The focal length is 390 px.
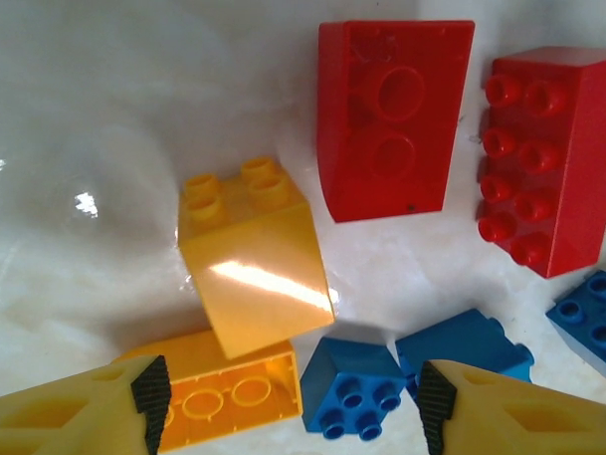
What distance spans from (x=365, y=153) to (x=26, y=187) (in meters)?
0.090

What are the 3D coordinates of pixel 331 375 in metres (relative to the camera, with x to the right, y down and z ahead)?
(0.010, 0.054, 0.141)

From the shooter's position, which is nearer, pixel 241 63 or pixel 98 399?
pixel 98 399

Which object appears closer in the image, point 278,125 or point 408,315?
point 278,125

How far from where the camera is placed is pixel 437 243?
0.147 metres

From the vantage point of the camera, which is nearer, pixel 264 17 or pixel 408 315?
pixel 264 17

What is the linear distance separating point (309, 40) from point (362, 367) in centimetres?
11.1

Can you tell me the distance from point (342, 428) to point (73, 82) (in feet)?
0.469

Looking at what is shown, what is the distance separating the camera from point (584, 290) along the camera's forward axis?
17.5 cm

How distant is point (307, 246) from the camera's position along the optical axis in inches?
3.73

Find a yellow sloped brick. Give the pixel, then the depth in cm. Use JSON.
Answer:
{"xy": [253, 262], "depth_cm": 9.2}

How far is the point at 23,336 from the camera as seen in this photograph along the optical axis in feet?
0.392

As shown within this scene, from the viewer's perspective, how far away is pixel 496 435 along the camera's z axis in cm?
6.1

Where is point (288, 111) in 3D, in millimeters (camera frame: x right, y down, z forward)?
(-4, -33, 111)

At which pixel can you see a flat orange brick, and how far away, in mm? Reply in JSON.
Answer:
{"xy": [223, 395], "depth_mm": 131}

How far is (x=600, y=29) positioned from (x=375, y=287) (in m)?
0.110

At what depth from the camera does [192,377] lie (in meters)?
0.115

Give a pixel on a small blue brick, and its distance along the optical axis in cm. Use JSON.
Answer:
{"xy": [352, 391], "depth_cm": 13.8}

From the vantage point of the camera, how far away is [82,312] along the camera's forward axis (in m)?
0.121

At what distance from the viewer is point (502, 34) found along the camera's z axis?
4.64 inches
